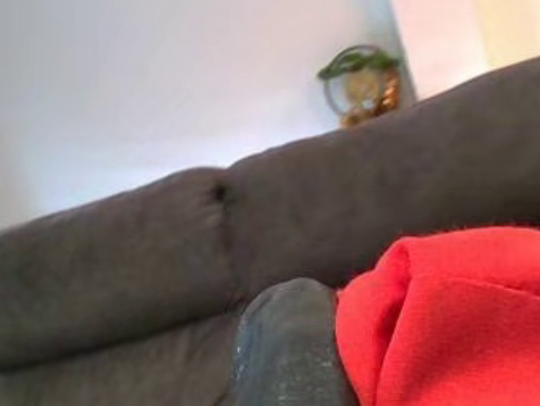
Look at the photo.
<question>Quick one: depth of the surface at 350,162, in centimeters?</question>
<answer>86.6 centimeters</answer>
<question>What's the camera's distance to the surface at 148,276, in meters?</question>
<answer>0.926 meters</answer>
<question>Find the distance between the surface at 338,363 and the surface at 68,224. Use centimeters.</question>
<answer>96.1 centimeters</answer>
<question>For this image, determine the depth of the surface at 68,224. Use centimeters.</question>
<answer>97.3 centimeters</answer>
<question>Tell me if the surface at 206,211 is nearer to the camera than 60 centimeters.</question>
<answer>no</answer>
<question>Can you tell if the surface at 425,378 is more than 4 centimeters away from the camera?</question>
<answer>yes</answer>
